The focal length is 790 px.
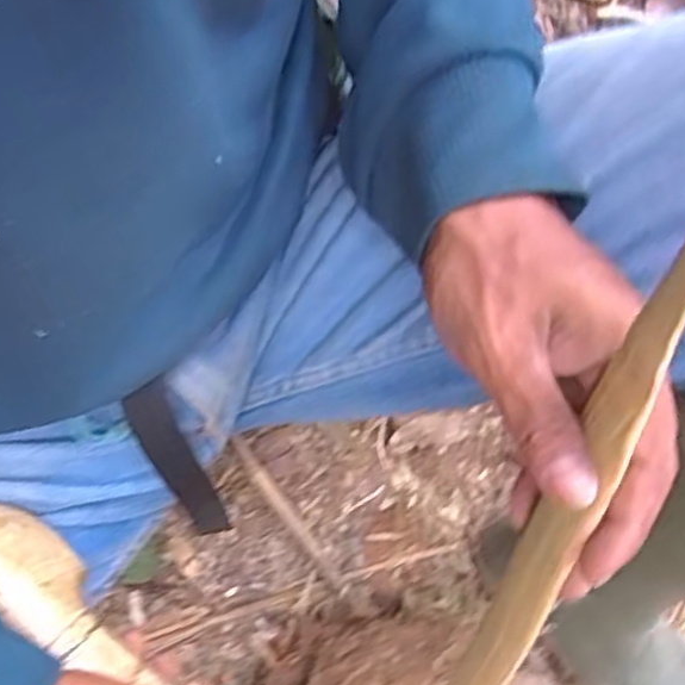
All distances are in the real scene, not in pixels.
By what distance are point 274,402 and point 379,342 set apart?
0.087 metres

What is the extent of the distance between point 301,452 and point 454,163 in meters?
0.348

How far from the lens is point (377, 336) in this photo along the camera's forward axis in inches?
15.51

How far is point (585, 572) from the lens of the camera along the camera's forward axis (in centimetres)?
27.1

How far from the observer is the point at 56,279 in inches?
10.90

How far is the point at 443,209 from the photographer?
0.286 meters

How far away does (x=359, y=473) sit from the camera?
59.8cm

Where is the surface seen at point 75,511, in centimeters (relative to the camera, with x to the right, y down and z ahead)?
(-14.9, 9.7, 43.0)

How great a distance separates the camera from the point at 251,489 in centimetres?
57.7

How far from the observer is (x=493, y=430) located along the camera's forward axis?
66.2 centimetres

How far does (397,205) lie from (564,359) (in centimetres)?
9.5

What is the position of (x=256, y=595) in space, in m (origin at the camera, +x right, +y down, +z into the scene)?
(-0.064, 0.189, 0.562)

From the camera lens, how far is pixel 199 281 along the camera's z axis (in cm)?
35.3

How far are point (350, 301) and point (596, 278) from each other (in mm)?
150

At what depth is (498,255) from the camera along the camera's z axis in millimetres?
269

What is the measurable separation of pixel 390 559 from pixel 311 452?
0.340ft

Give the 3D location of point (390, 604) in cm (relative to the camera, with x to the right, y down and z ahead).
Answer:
(3.6, 20.3, 58.2)

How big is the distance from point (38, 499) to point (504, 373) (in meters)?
0.273
